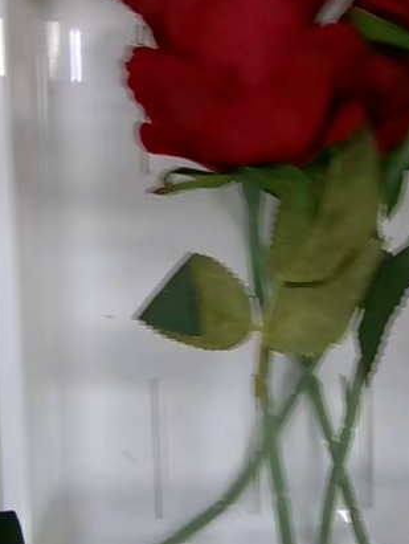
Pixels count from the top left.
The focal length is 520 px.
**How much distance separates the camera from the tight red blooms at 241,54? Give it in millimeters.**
160 millimeters or so.

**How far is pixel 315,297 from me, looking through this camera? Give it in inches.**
7.0 inches.

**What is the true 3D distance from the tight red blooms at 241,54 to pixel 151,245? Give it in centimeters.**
Best guess: 12.0 centimeters.

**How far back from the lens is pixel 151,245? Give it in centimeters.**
26.1 centimeters.

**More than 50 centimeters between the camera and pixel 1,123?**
no

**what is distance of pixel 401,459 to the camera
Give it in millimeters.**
Roughly 262 millimeters from the viewpoint.

